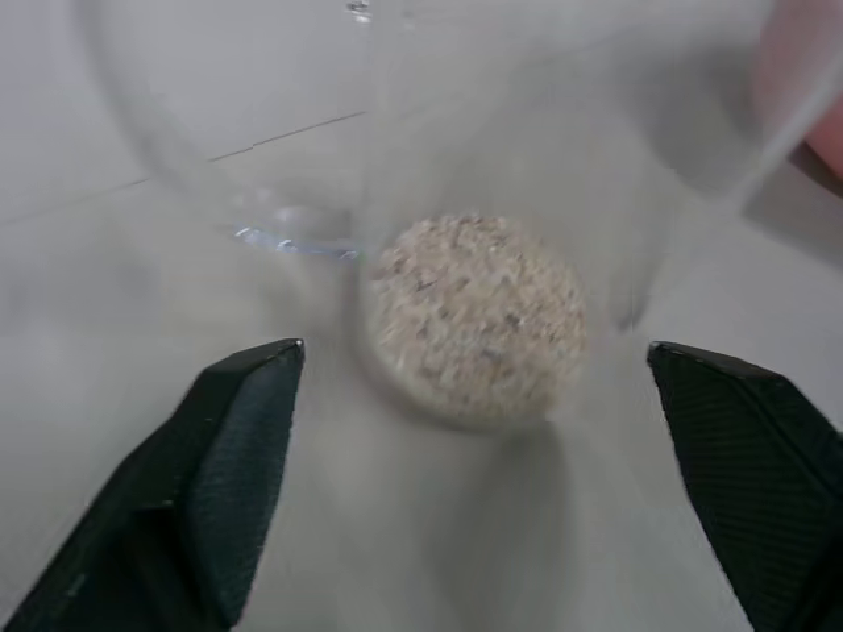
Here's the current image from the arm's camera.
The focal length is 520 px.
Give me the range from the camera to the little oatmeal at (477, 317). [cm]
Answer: 13.1 centimeters
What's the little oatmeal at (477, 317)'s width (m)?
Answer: 0.058 meters
